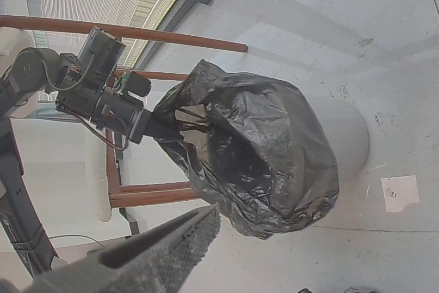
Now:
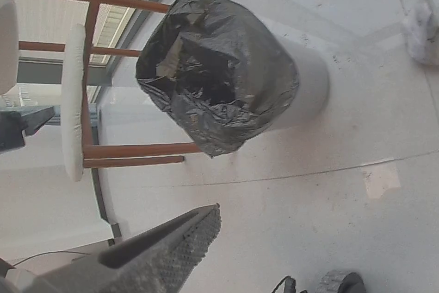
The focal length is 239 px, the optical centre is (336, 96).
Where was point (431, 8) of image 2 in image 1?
out of view
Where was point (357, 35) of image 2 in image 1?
[403, 98]
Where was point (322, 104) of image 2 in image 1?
[360, 165]
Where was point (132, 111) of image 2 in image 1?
hidden
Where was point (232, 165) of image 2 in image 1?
hidden
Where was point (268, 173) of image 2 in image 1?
hidden
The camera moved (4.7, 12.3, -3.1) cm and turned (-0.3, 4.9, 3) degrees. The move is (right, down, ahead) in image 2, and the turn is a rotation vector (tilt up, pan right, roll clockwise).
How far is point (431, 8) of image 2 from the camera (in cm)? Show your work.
In image 1: out of view, so can't triangulate
Estimated depth ≈ 33.2 cm
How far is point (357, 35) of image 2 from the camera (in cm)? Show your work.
In image 1: (403, 98)
Lens distortion: small
With the camera's turn undone = (403, 98) rotated by (0.3, -4.9, -3) degrees = (381, 94)
Shift in y = 94 - 35 = 59 px
Pixels from centre = 94 - 96 = -2 px
Depth = (focal length * move down - pixels from centre * move ahead) / shift = (239 * 12.3 - (-2) * (-3.1)) / 59 = (2939.7 - 6.2) / 59 = 2933.5 / 59 = 49.7 cm
